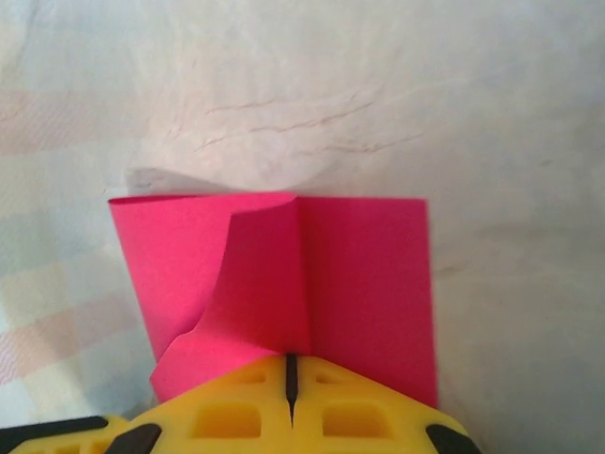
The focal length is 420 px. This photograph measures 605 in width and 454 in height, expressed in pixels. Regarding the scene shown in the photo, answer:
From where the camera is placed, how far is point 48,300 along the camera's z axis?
20.8 cm

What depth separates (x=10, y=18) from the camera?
5.98 inches

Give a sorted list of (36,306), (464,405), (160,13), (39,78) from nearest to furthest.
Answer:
(464,405) < (160,13) < (39,78) < (36,306)

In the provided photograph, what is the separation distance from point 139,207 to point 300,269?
0.168 ft

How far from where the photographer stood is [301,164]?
0.261 feet

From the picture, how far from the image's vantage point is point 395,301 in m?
0.074

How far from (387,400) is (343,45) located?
59mm

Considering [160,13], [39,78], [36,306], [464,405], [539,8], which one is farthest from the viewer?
[36,306]

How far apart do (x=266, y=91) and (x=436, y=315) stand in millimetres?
51

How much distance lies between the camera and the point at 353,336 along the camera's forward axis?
0.081 meters

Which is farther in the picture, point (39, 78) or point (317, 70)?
point (39, 78)

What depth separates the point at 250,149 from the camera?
0.287ft

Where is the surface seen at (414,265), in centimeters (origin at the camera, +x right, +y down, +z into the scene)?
(1.8, 0.6, 6.9)

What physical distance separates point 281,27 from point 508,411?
74 mm

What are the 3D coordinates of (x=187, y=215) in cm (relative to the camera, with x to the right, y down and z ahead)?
(-2.8, -0.3, 10.0)

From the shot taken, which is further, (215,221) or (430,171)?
(215,221)

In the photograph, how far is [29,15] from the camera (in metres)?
0.140

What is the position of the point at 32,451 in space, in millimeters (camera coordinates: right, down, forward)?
(-87, 72, 132)

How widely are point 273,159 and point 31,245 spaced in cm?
17.9

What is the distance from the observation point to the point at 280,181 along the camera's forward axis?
0.084 metres

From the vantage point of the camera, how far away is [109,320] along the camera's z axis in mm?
162

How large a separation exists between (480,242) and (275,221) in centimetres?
3.8

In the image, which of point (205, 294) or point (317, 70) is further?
point (205, 294)
